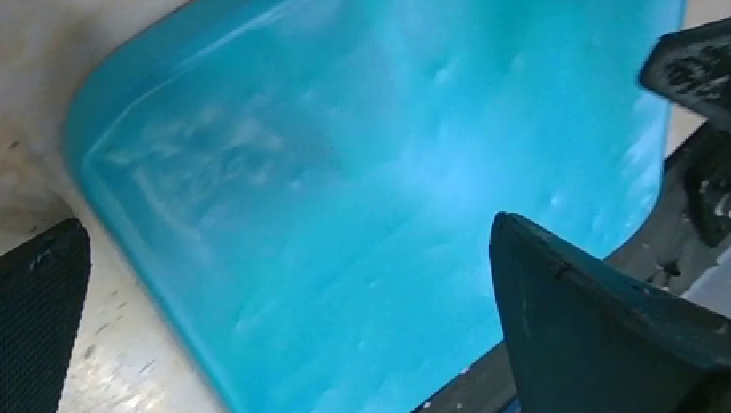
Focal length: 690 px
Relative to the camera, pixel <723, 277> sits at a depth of 424 mm.
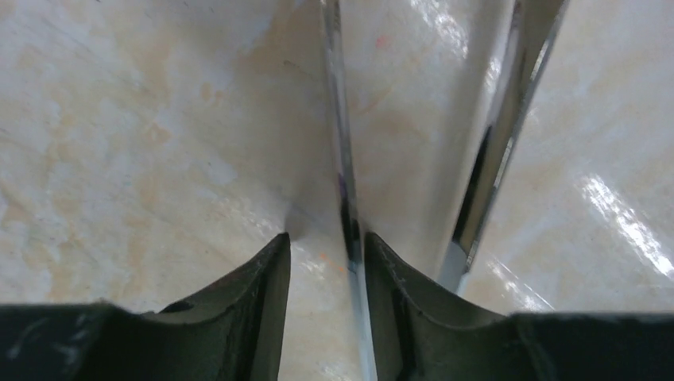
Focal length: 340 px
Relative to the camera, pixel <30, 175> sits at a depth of 148 mm.
